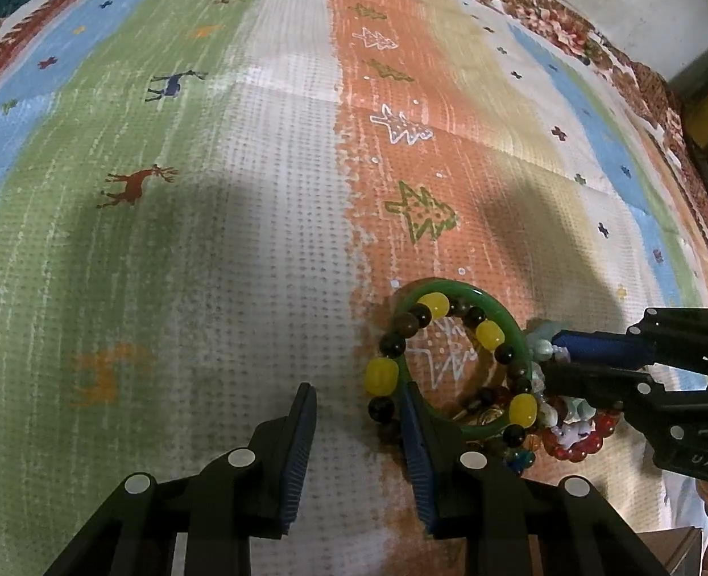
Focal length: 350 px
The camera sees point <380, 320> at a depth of 14.5cm.
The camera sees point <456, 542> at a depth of 11.5cm.
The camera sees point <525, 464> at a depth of 13.4cm.
